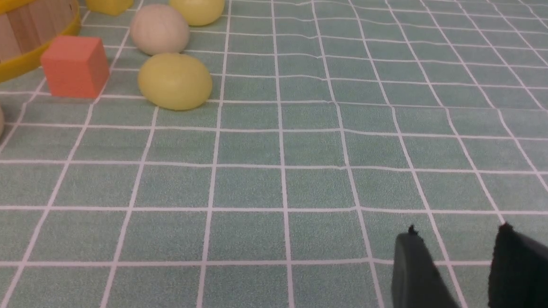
**Work out how far the spot at pixel (321, 7) is from the camera's viewpoint.**
Its depth is about 50.2 centimetres.

**Work out how far the spot at pixel (163, 101) is from the camera's viewpoint.**
Its depth is about 33.4 centimetres.

**Work out how far the spot at pixel (223, 121) is from the camera's viewpoint.**
Its depth is about 33.9 centimetres.

**Work out how far the spot at pixel (81, 182) is from the camera's viewpoint.**
Its depth is about 28.6 centimetres.

**Work out how far the spot at pixel (530, 16) is from the camera's viewpoint.**
Its depth is about 51.1 centimetres.

**Work out how far the spot at pixel (419, 74) is from the camera's viewpoint.**
Its depth is about 40.5 centimetres.

